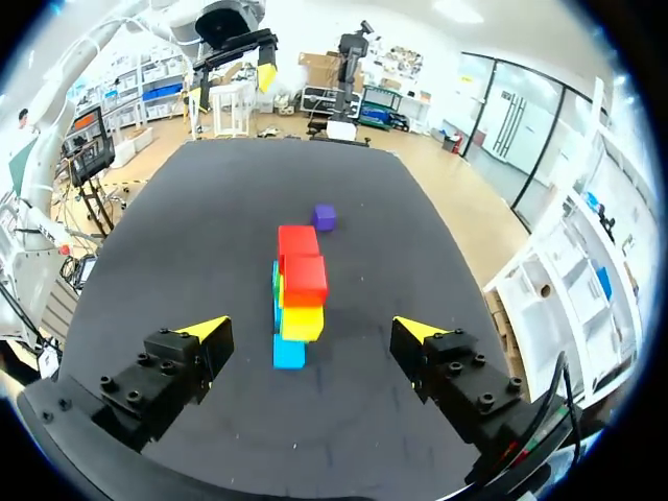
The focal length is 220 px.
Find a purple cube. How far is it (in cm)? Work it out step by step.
Position in the image: (323, 216)
Endpoints: (324, 204), (324, 231)
Size in the image = 231 - 204 = 27 px
Real size ≈ 4.4 cm
Depth = focal length · real size / size in the image = 220 · 4.4 / 27 = 35.9 cm
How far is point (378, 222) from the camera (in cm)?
39.4
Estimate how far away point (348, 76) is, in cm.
182.7
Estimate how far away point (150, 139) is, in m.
2.187
